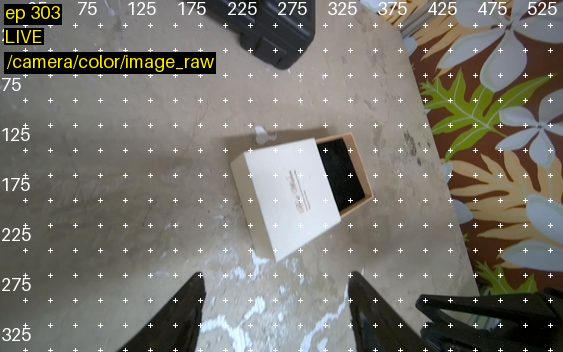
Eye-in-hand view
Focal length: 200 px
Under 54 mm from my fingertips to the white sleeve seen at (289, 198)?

no

